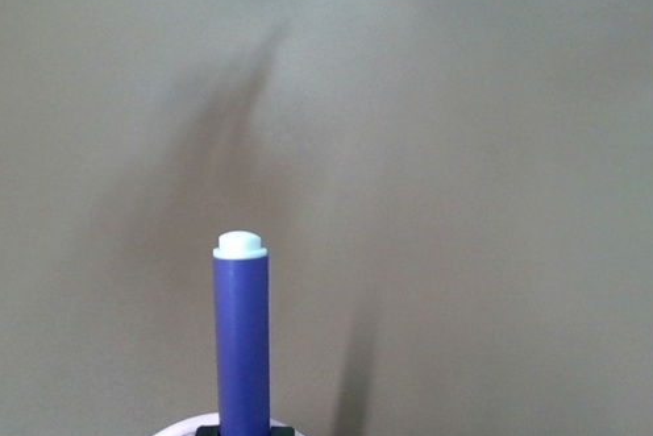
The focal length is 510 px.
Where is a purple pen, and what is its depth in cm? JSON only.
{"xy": [241, 352], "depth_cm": 13.6}
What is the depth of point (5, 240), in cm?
33.5
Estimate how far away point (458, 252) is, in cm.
33.3
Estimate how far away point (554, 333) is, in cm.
30.3
